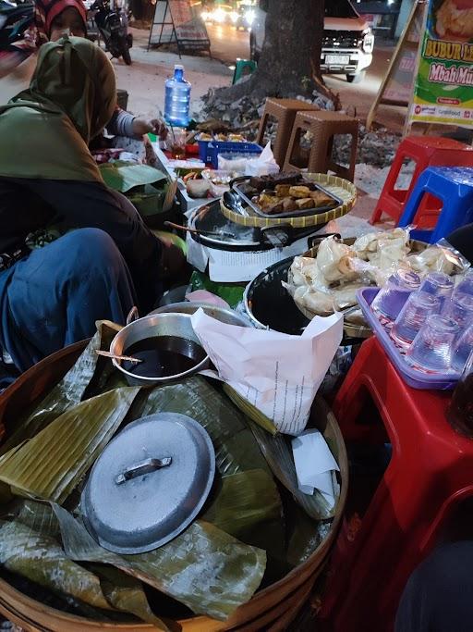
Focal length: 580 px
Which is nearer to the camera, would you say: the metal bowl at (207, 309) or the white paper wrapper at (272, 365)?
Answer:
white paper wrapper
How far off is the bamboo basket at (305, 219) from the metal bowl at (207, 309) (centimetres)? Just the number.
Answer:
47.0
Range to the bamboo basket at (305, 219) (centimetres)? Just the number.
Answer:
156.5
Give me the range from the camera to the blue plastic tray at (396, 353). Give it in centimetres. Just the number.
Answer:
101.5
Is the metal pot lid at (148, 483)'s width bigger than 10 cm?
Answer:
Yes.
